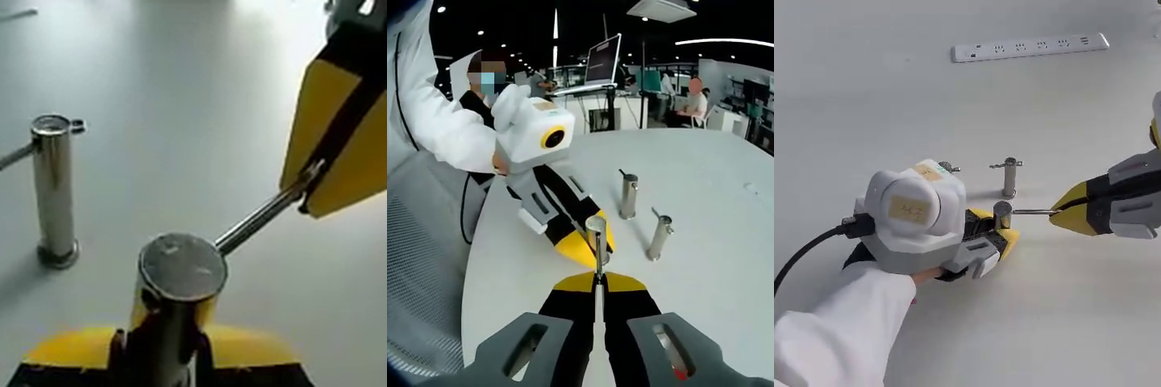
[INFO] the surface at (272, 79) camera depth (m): 0.370
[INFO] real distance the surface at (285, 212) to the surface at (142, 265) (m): 0.140
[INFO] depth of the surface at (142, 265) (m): 0.085
